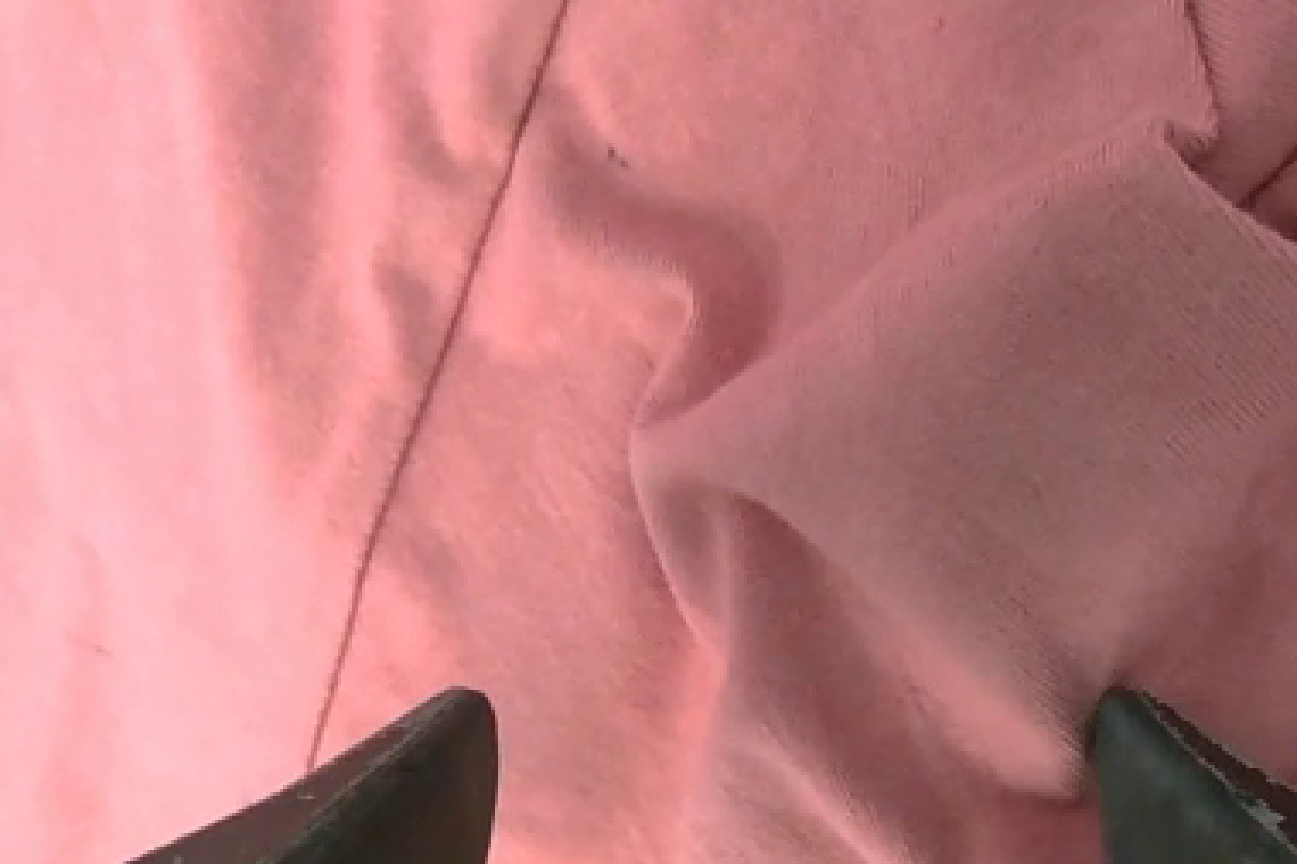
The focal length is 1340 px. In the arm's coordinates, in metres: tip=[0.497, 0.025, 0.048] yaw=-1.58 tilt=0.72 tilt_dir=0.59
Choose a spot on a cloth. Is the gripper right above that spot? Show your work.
Cloth: pixel (783, 244)
Where the gripper would land: (792, 712)
Offset right in the image: about -0.010 m
Offset up in the image: about 0.049 m
Image right, in the arm's axes = (cos(yaw), sin(yaw)) = (cos(-1.58), sin(-1.58)) = (-0.009, -1.000)
Image up, in the arm's axes = (-sin(yaw), cos(yaw)) = (1.000, -0.009)
Move = offset right * image right + offset up * image up = -0.010 * (-0.009, -1.000) + 0.049 * (1.000, -0.009) = (0.049, 0.010) m
Goal = tip + move = (0.497, 0.025) + (0.049, 0.010) = (0.546, 0.035) m
Distance to move = sqrt(0.049^2 + 0.010^2) = 0.050 m
Lined up (within 0.02 m)? 0.050 >= 0.02, so no
